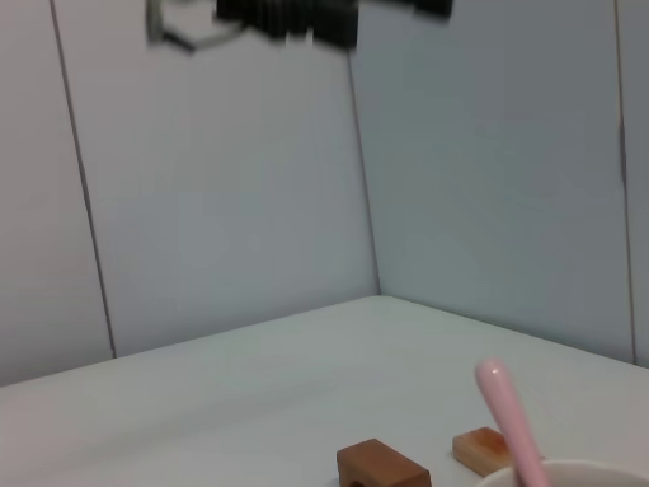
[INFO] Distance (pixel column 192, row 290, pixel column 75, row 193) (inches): 6
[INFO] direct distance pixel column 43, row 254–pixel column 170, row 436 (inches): 12
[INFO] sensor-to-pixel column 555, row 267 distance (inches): 28
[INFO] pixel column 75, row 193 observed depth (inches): 32
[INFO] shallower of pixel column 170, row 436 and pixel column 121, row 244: pixel column 170, row 436
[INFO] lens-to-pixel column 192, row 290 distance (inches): 35
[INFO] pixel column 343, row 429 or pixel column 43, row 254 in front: pixel column 343, row 429
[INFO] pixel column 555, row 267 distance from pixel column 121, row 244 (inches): 18
